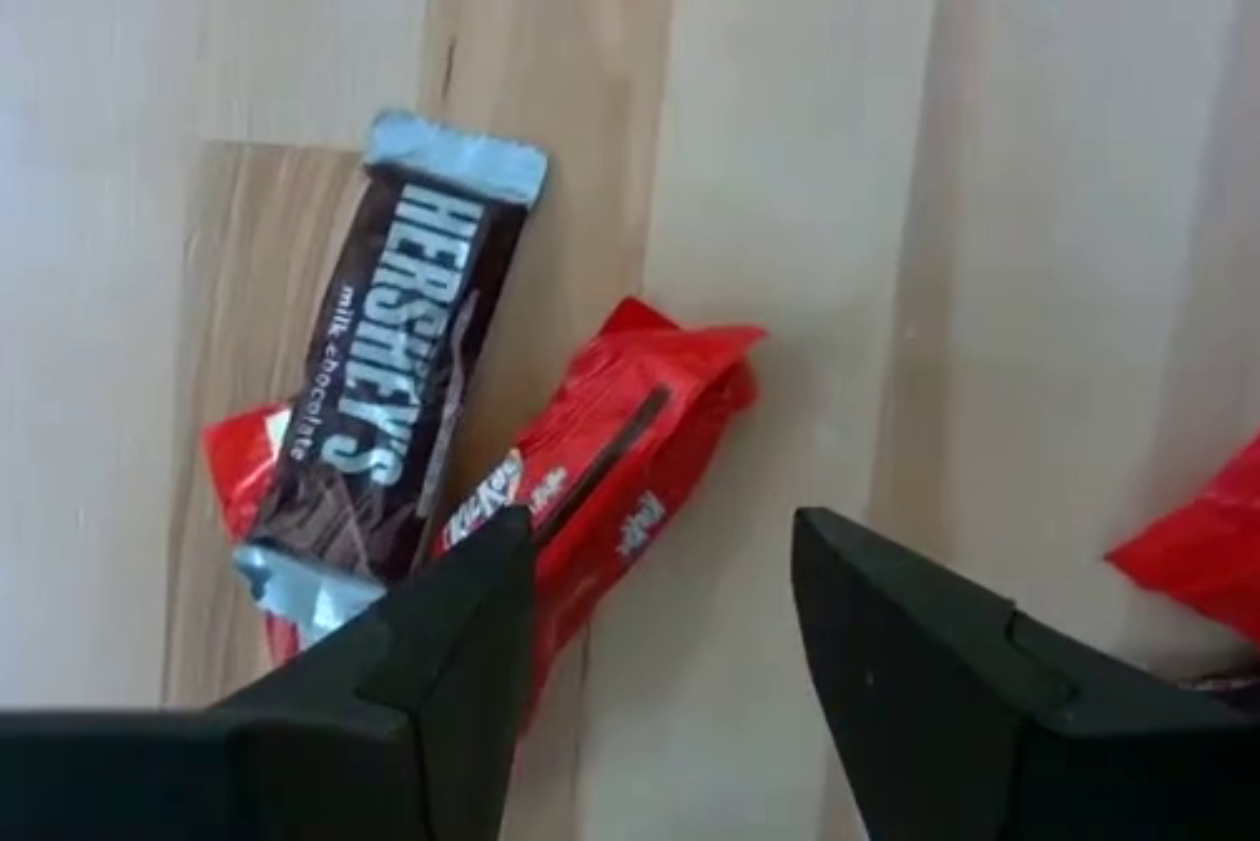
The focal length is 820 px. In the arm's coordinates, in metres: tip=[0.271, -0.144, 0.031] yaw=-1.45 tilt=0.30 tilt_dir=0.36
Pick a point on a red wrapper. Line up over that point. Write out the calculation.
Red wrapper: pixel (591, 498)
Where the gripper would land: (665, 506)
Gap right in the image ~ -0.012 m
Gap up in the image ~ 0.002 m
Image right, in the arm's axes = (cos(yaw), sin(yaw)) = (cos(-1.45), sin(-1.45)) = (0.121, -0.993)
Image up, in the arm's axes = (-sin(yaw), cos(yaw)) = (0.993, 0.121)
Move = gap right * image right + gap up * image up = -0.012 * (0.121, -0.993) + 0.002 * (0.993, 0.121) = (0.001, 0.012) m
New position = tip + move = (0.271, -0.144) + (0.001, 0.012) = (0.272, -0.132) m
Length of the move = sqrt(0.001**2 + 0.012**2) = 0.012 m
Lined up before moving (within 0.02 m)? 0.012 < 0.02, so yes
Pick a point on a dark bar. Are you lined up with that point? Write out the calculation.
Dark bar: pixel (390, 370)
Where the gripper would land: (665, 506)
Gap right in the image ~ -0.046 m
Gap up in the image ~ 0.023 m
Image right, in the arm's axes = (cos(yaw), sin(yaw)) = (cos(-1.45), sin(-1.45)) = (0.121, -0.993)
Image up, in the arm's axes = (-sin(yaw), cos(yaw)) = (0.993, 0.121)
Move = gap right * image right + gap up * image up = -0.046 * (0.121, -0.993) + 0.023 * (0.993, 0.121) = (0.017, 0.048) m
New position = tip + move = (0.271, -0.144) + (0.017, 0.048) = (0.288, -0.096) m
Length of the move = sqrt(0.017**2 + 0.048**2) = 0.051 m
Lined up (within 0.02 m)? 0.051 >= 0.02, so no
